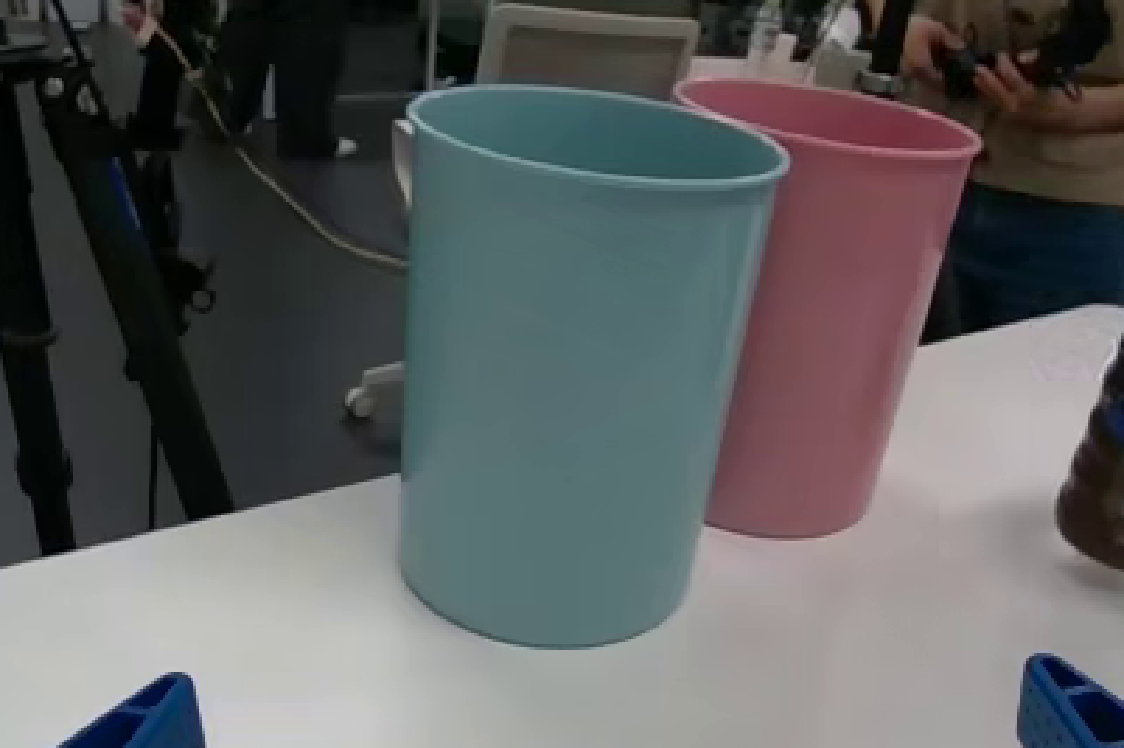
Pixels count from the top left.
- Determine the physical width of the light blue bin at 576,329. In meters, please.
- About 0.130 meters, judging by the image.
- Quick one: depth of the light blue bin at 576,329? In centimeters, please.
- That's 39.5 centimeters.
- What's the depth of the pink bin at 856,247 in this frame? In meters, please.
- I'd say 0.501 meters.
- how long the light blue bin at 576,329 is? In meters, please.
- 0.249 meters.
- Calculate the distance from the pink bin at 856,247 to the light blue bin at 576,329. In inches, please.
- My estimate is 6.6 inches.
